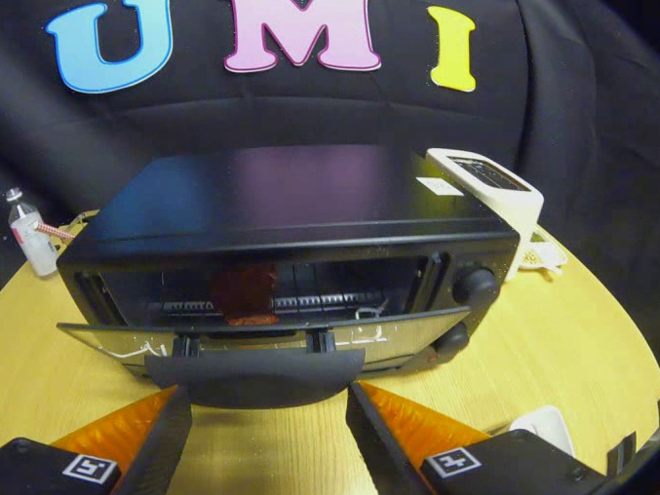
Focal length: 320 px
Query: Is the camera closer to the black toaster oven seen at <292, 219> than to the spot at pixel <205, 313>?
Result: yes
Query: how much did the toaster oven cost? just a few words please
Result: can't tell from the photo
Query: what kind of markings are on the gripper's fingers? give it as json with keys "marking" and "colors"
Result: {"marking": "square tag-like markers", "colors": ["black", "white"]}
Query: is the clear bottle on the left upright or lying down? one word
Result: upright
